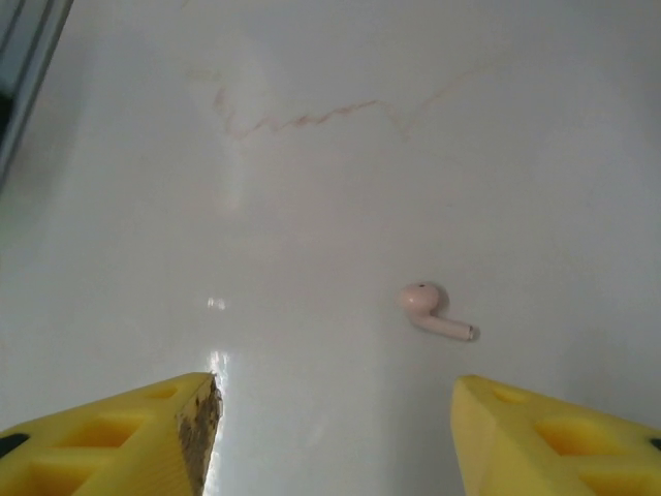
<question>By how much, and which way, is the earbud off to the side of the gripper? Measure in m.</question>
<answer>right by 0.036 metres</answer>
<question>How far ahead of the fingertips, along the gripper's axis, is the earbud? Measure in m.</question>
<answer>about 0.070 metres</answer>
